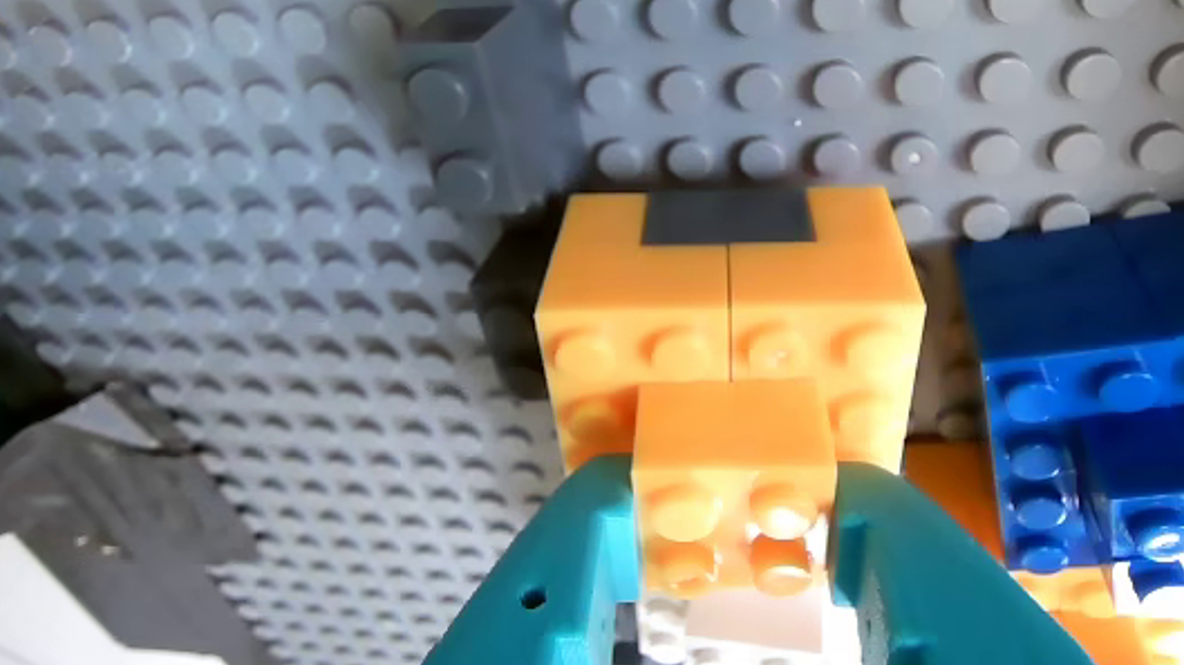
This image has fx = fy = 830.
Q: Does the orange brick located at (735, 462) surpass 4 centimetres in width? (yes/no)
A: No.
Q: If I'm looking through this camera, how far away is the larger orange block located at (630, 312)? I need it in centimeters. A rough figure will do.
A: Its depth is about 7 centimetres.
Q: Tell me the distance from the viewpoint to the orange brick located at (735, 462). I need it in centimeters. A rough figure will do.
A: 7 centimetres.
